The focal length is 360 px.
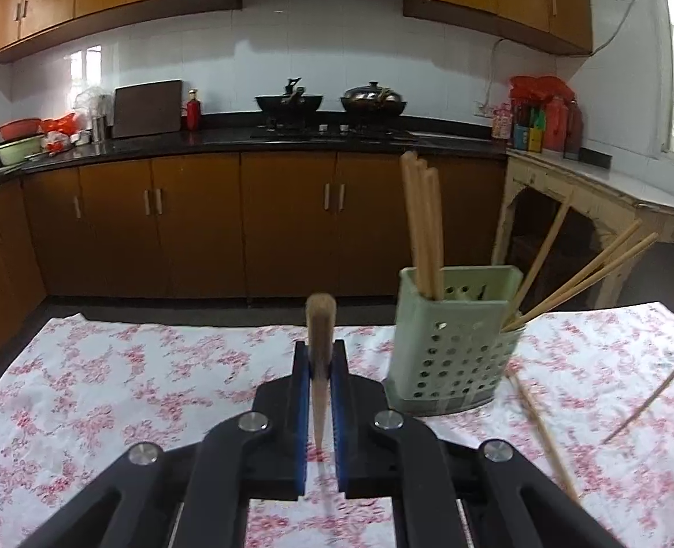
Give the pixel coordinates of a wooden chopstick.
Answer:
(321, 339)

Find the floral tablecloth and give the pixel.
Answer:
[119, 409]

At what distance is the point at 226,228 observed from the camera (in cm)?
143.3

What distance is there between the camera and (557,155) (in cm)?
165.2

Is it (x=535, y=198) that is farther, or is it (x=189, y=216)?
(x=535, y=198)

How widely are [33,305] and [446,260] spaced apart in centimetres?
210.1

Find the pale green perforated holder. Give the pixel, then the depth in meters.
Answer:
[454,345], 0.304 meters

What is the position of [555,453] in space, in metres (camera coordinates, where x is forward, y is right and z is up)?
(0.282, 0.228, -0.186)

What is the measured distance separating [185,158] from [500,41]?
1.933m

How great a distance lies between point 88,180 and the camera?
1.224 m

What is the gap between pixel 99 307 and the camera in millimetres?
1503

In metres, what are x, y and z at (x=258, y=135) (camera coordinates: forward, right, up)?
(1.418, -0.333, 0.593)

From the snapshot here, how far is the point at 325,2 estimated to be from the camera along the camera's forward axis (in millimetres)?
1496

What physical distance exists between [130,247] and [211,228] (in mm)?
402

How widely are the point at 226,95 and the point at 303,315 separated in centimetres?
122.1

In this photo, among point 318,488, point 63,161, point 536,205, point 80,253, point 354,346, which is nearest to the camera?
point 318,488

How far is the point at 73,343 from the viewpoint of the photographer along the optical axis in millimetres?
383

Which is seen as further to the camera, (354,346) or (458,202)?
(458,202)

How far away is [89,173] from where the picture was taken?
1213mm

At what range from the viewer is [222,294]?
158.3cm
